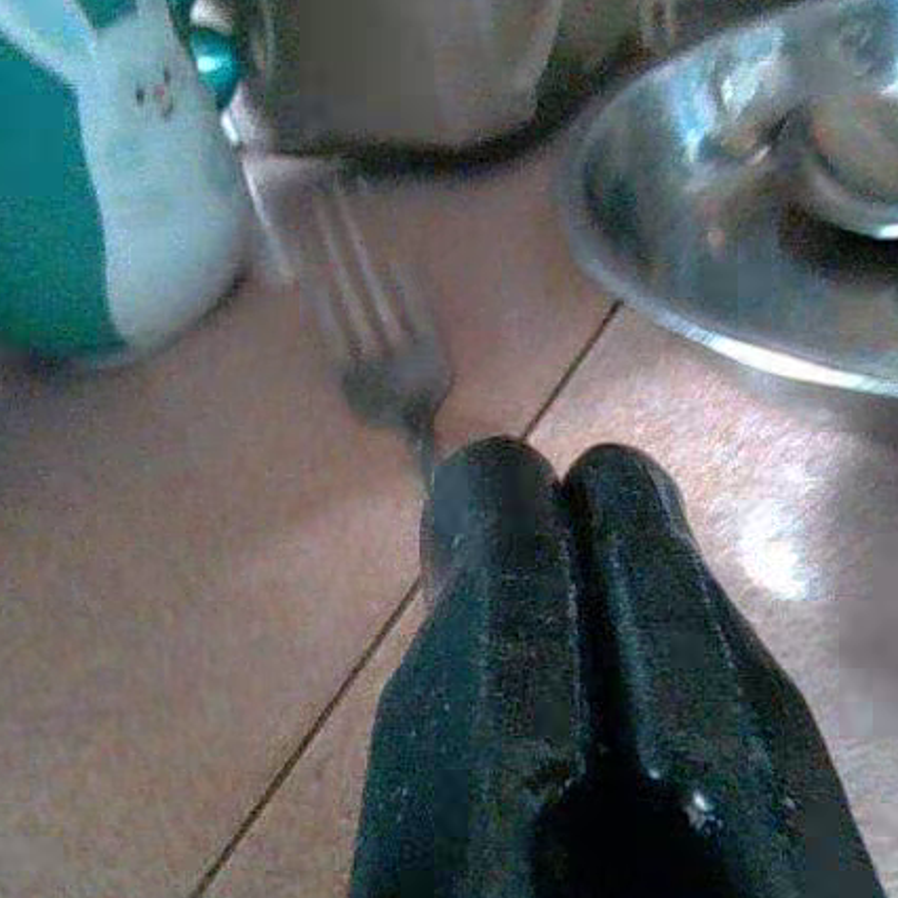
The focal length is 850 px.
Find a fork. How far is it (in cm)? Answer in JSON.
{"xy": [372, 315], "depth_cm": 20.7}
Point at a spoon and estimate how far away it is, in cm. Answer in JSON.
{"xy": [884, 173], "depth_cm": 17.4}
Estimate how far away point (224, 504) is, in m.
0.169
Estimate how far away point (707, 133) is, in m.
0.192
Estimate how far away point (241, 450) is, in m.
0.181
